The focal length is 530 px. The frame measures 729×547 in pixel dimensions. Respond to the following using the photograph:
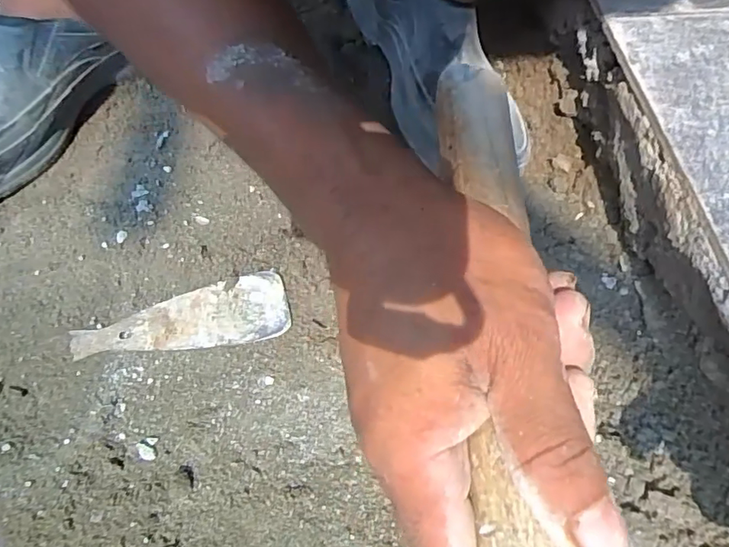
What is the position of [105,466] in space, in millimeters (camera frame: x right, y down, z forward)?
(-146, 109, 286)

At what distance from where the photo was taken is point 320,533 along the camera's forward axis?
0.902 feet

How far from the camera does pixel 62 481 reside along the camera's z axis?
0.913ft

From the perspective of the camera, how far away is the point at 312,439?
0.302m

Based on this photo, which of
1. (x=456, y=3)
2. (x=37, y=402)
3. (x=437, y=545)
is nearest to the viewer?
(x=437, y=545)

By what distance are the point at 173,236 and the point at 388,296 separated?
0.854ft

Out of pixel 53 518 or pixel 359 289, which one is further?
pixel 53 518

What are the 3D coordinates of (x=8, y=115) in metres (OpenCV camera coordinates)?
(-0.257, -0.114, 0.361)

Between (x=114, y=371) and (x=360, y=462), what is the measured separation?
160mm

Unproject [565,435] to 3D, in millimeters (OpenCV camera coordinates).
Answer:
(50, 41, 136)

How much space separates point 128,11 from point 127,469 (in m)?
0.234

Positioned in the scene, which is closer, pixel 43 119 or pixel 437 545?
pixel 437 545

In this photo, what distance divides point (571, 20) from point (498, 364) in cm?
40.3

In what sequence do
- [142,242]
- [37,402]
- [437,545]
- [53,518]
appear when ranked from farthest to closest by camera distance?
[142,242]
[37,402]
[53,518]
[437,545]

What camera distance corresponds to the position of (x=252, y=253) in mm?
347

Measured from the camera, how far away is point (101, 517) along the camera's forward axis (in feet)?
0.894

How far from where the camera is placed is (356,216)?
0.521ft

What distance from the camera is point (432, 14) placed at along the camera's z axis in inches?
16.46

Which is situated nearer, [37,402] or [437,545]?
[437,545]

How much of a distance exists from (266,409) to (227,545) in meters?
0.073

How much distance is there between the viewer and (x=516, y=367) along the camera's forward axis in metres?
0.139

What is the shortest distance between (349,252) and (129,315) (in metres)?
0.227

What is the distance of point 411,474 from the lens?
0.142 metres
